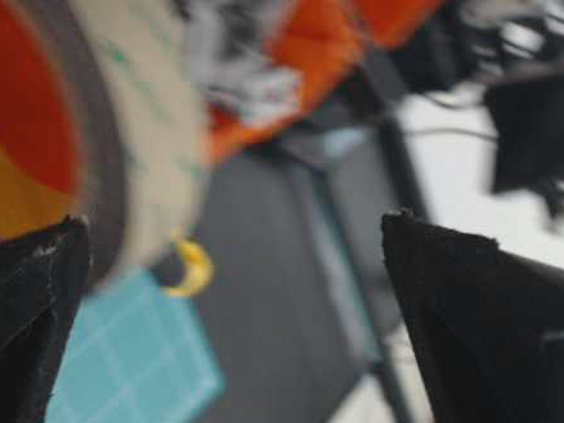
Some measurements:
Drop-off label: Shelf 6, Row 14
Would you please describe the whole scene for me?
The view is a blurry, tilted close-up of a cluttered dark grey surface, framed by two black gripper fingers at the left and right edges. A large roll fills the upper left, with a small yellow curved item and a teal sheet with a grid of pale lines below it. Orange and dark items lie toward the top, and there is a white area with dark cables on the right.
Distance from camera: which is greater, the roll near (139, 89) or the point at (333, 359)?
the point at (333, 359)
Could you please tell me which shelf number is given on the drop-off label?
The label gives shelf 6.
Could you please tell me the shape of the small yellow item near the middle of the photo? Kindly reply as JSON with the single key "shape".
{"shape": "curved"}
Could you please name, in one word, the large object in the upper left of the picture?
Roll
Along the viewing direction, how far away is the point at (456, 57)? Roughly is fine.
712 mm
